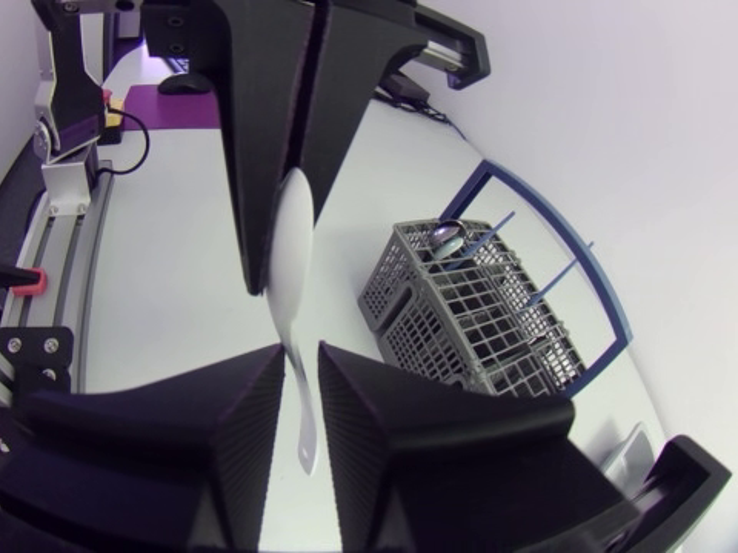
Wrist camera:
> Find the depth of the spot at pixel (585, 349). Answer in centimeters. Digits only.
53
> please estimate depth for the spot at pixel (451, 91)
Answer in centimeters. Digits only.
99
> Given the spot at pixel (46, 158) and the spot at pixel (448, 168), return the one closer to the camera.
spot at pixel (46, 158)
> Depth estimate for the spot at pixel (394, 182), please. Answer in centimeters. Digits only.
63
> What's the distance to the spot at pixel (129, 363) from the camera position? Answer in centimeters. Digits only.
26
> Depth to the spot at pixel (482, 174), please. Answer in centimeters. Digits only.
31
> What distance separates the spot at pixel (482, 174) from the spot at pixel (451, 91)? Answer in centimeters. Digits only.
85
